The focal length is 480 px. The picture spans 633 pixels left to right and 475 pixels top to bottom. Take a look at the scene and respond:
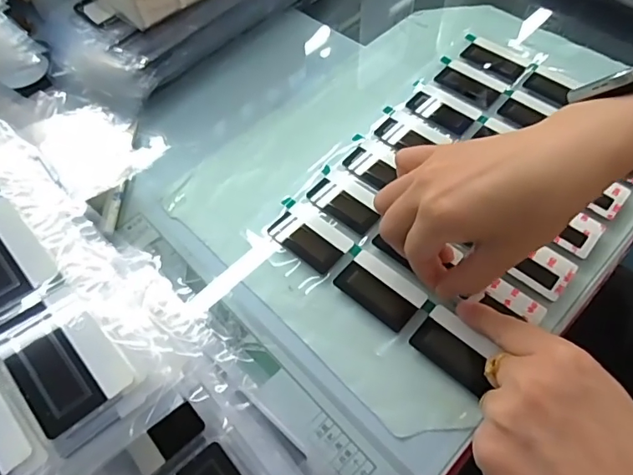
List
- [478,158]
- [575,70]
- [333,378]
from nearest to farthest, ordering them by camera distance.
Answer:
[478,158]
[333,378]
[575,70]

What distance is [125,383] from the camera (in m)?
0.18

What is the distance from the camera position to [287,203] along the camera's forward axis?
0.35 meters

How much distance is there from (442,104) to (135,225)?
10.28 inches

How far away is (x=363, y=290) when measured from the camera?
0.32 m

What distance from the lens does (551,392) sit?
217 millimetres

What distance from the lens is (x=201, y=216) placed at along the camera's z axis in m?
0.36

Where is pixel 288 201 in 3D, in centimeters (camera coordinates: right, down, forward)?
(-2.0, -2.7, 35.5)

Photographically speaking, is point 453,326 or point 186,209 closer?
point 453,326

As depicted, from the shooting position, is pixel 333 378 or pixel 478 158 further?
pixel 333 378

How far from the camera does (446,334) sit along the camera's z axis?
29.8 centimetres

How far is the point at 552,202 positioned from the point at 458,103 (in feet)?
0.60

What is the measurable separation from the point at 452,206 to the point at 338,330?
0.367 ft

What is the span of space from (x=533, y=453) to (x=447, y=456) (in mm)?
70

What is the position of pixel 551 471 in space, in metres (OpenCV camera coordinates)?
(0.100, 0.100, 0.206)

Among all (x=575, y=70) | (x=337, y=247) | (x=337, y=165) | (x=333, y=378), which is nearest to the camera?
(x=333, y=378)

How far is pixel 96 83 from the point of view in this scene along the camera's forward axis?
38.9 cm

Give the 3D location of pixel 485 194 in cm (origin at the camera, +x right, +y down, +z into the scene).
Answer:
(8.5, -2.2, 24.3)

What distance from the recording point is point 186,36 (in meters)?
0.40

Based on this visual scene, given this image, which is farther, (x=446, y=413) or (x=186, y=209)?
(x=186, y=209)

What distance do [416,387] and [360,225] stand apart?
0.12 m

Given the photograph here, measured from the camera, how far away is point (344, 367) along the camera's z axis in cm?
29.7

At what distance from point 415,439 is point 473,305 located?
0.09 metres
